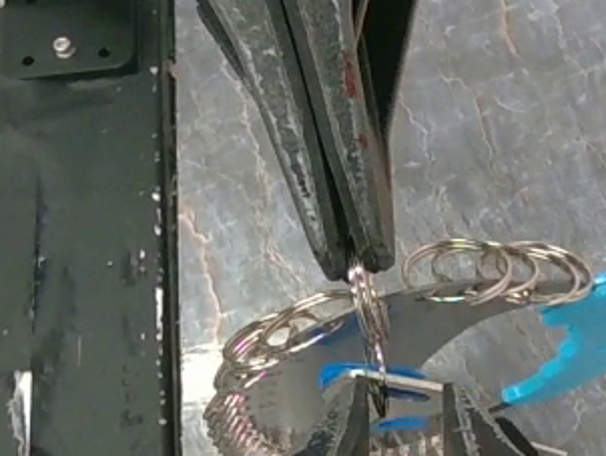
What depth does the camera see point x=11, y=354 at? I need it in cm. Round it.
Roughly 38 centimetres
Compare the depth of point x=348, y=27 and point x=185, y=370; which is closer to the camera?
Point x=348, y=27
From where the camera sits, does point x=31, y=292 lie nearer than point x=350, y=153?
Nope
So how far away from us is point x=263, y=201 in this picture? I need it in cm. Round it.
Roughly 40 centimetres
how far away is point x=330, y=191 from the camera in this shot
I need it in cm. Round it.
Roughly 13 centimetres
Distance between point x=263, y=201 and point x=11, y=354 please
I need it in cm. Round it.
Roughly 14 centimetres
